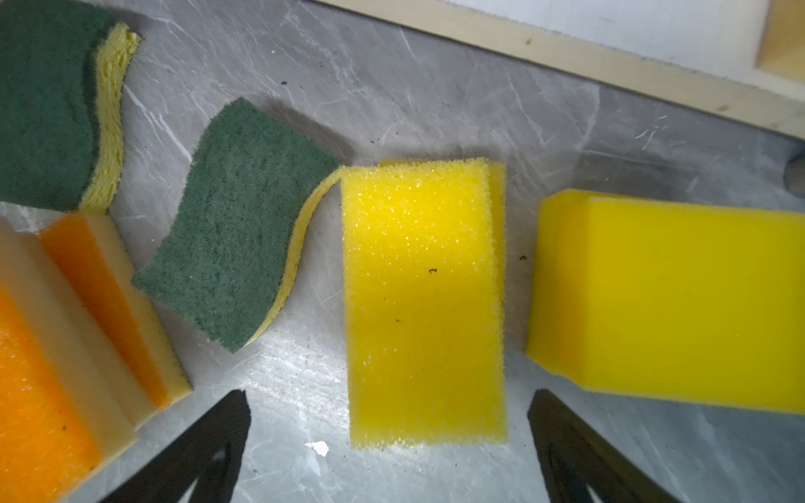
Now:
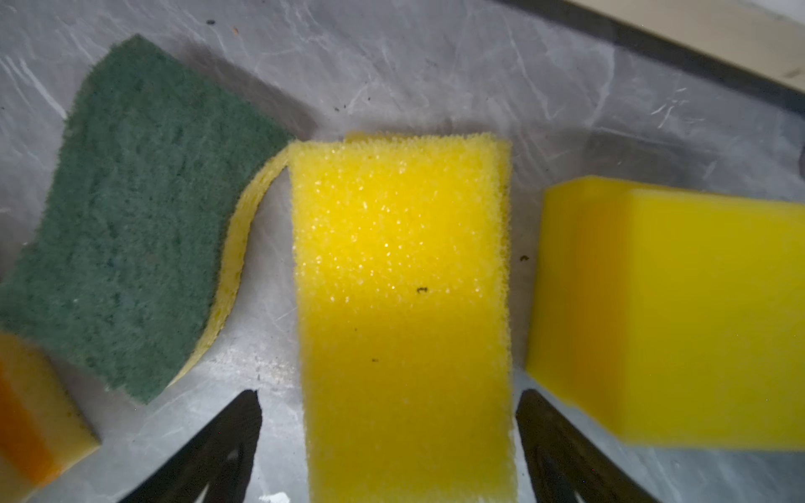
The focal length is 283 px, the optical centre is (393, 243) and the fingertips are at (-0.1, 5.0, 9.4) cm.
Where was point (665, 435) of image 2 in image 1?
[619, 384]
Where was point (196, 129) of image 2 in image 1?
[275, 159]
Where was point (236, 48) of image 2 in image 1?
[300, 100]
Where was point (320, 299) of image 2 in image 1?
[360, 276]
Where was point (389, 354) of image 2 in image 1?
[408, 316]
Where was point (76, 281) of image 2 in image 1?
[193, 263]
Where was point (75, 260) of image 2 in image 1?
[193, 249]
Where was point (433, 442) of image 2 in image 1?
[442, 386]
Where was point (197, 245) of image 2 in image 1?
[273, 239]
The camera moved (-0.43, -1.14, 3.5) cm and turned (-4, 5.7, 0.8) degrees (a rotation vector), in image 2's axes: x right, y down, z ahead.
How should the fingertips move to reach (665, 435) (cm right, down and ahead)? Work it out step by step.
Same point in image 1: (619, 384)
Lens distortion: small
Corrected for the turn = (619, 384) rotated by (4, -5.7, -0.8) degrees = (572, 349)
Disparity in x = 572 − 665 = -93 px
Pixels from centre = 572 − 393 = 179 px
Depth = (focal length × move right − pixels from centre × move ahead) / disparity = (283 × (-0.43) − 179 × 3.5) / (-93) = (-121.69 − 626.5) / (-93) = -748.19 / (-93) = 8.0 cm
Right of the camera ≈ 7.8 cm
Down from the camera ≈ 5.1 cm
Offset = (right, down, depth) − fingertips = (7.8, 5.1, 8.0) − (-0.1, 5.0, 9.4) = (7.9, 0.1, -1.4) cm
Is that point where the fingertips would close? no
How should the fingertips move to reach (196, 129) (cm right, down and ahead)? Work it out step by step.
Same point in image 1: (275, 159)
Lens distortion: small
Corrected for the turn = (275, 159) rotated by (4, -5.7, -0.8) degrees = (236, 134)
Disparity in x = 236 − 196 = 40 px
Pixels from centre = 236 − 393 = -157 px
Depth = (focal length × move right − pixels from centre × move ahead) / disparity = (283 × (-0.43) − (-157) × 3.5) / 40 = (-121.69 − (-549.5)) / 40 = 427.81 / 40 = 10.7 cm
Right of the camera ≈ -7.5 cm
Down from the camera ≈ -4.0 cm
Offset = (right, down, depth) − fingertips = (-7.5, -4.0, 10.7) − (-0.1, 5.0, 9.4) = (-7.4, -9.0, 1.3) cm
Is that point where the fingertips would close? no
